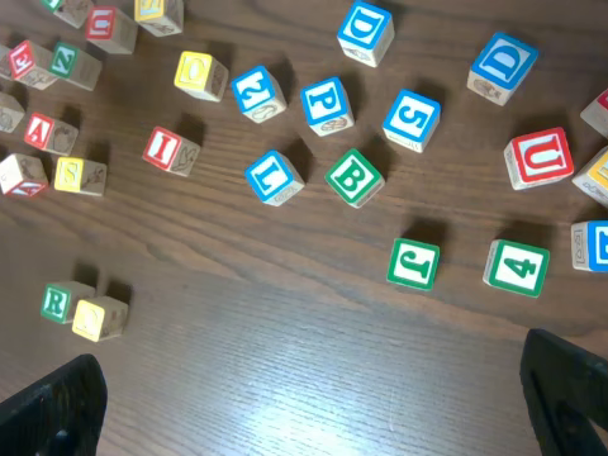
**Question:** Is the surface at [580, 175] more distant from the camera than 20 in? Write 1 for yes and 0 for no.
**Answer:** 0

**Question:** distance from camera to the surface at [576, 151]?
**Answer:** 10.9 in

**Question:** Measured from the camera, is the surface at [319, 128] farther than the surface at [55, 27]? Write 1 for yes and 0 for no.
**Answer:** 0

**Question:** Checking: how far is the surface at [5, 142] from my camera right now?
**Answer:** 17.1 in

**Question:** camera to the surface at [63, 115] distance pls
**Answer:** 16.2 in

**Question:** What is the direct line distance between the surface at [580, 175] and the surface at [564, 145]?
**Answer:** 1.0 in

